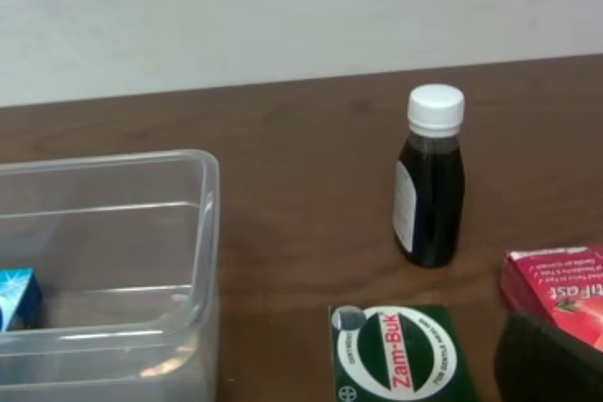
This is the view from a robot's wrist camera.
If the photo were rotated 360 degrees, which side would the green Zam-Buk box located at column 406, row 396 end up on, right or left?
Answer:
right
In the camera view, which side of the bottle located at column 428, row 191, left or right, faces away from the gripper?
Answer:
right
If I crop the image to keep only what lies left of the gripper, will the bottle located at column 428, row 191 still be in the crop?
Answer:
no
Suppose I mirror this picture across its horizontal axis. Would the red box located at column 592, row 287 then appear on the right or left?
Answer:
right
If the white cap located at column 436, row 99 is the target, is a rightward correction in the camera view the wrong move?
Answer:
no
